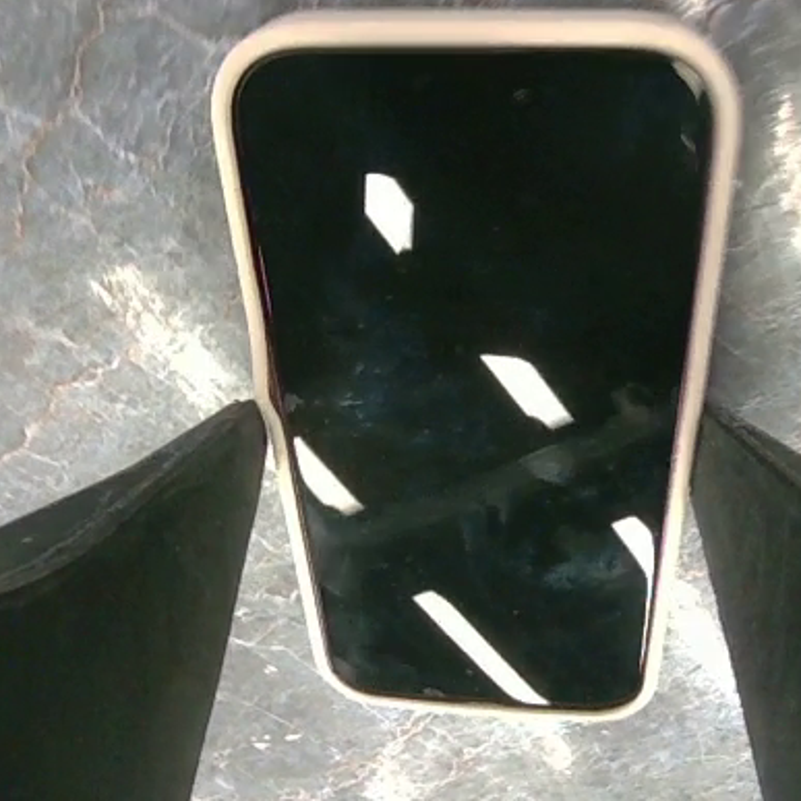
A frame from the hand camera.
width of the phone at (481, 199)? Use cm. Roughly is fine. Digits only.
8
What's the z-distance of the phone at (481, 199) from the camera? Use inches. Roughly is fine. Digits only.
5
